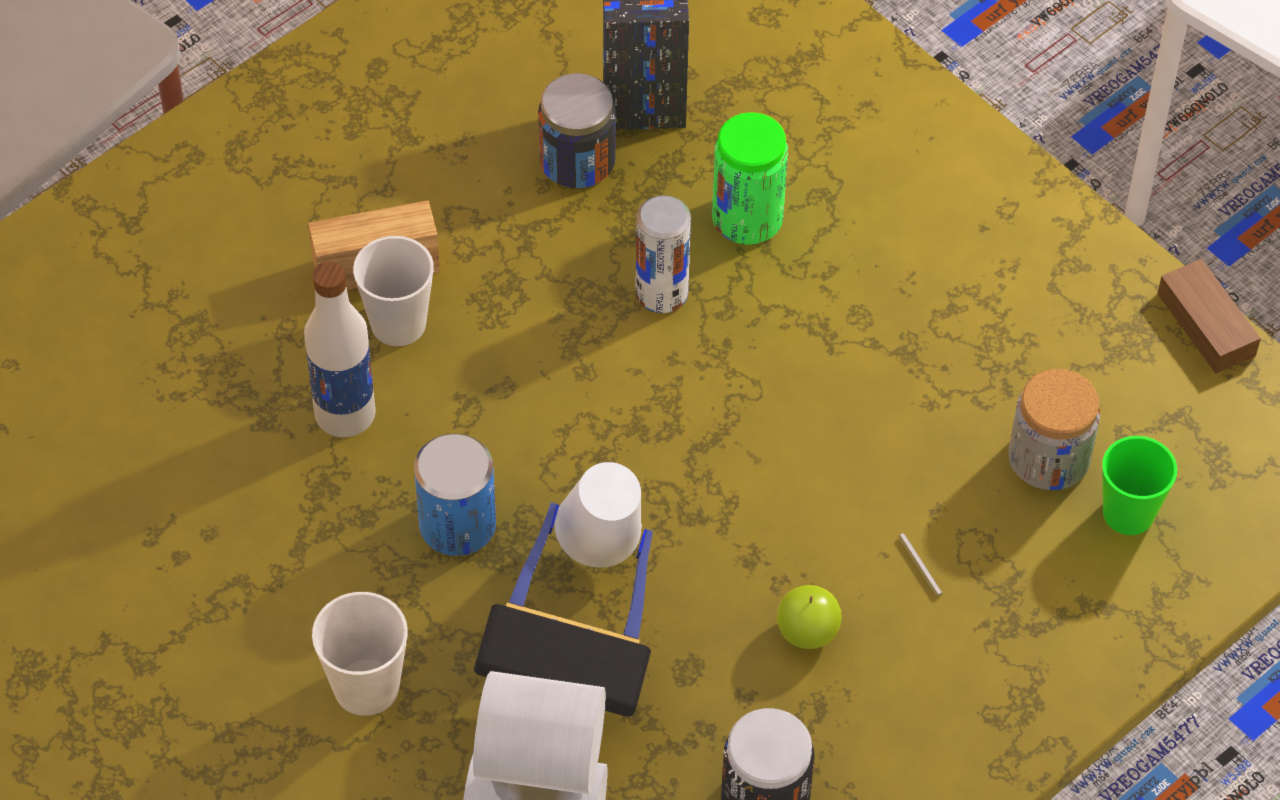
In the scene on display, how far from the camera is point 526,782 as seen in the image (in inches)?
112.33

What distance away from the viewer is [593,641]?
311.4 centimetres

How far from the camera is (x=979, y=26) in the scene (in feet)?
15.437

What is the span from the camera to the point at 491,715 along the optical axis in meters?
2.829

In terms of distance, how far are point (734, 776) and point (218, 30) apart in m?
1.981

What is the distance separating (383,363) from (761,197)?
41.2 centimetres

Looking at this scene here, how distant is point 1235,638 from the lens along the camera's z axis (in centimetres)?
323.5

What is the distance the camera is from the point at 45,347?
338.9 centimetres

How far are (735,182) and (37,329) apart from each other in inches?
28.06

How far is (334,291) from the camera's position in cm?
315.6

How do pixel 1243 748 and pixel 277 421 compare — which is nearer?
pixel 277 421

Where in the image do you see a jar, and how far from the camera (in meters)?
[577,130], 3.423 meters

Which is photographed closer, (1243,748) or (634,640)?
(634,640)

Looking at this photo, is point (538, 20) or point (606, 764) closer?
point (606, 764)

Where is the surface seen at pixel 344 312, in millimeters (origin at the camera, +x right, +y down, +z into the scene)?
(-277, -82, 3190)

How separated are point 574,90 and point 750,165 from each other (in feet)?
0.702

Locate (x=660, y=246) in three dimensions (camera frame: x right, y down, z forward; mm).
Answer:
(20, -150, 3319)

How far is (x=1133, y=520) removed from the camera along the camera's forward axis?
127.79 inches
